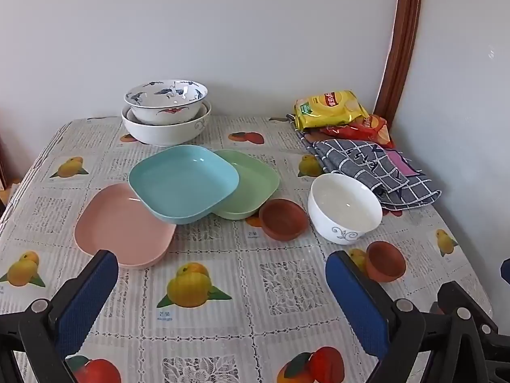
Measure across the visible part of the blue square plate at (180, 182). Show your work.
Real size ≈ 13.3 cm
Edges: (149, 209), (213, 153)
Size in the image = sqrt((213 - 149)^2 + (209 - 153)^2) = 85 px
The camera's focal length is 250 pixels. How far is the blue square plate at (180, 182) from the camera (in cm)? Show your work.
Distance = focal length * real size / size in the image = 250 * 13.3 / 85 = 39.1 cm
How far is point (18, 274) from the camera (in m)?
0.25
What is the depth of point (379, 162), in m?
0.48
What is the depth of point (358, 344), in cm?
22.4
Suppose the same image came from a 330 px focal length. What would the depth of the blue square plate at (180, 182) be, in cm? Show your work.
Distance = focal length * real size / size in the image = 330 * 13.3 / 85 = 51.6 cm
